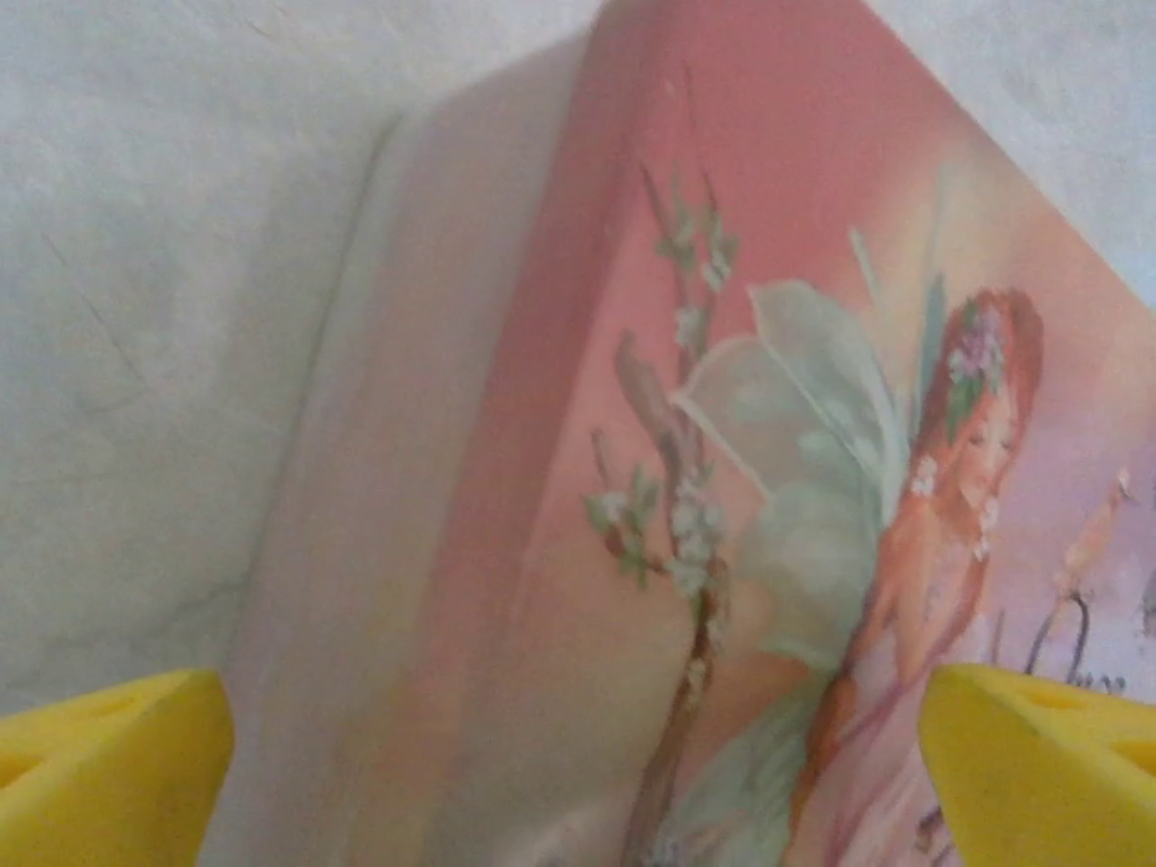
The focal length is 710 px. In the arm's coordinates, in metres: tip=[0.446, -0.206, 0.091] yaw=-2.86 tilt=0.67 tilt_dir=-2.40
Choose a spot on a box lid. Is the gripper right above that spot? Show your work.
Box lid: at (723, 544)
Where the gripper would land: (573, 704)
Offset right in the image: about 0.007 m
Offset up in the image: about 0.025 m
Image right, in the arm's axes = (cos(yaw), sin(yaw)) = (cos(-2.86), sin(-2.86)) = (-0.961, -0.278)
Image up, in the arm's axes = (-sin(yaw), cos(yaw)) = (0.278, -0.961)
Move = offset right * image right + offset up * image up = 0.007 * (-0.961, -0.278) + 0.025 * (0.278, -0.961) = (0.000, -0.026) m
Goal = tip + move = (0.446, -0.206) + (0.000, -0.026) = (0.446, -0.232) m
Length of the move = sqrt(0.000^2 + (-0.026)^2) = 0.026 m
Lined up (within 0.02 m)? 0.026 >= 0.02, so no
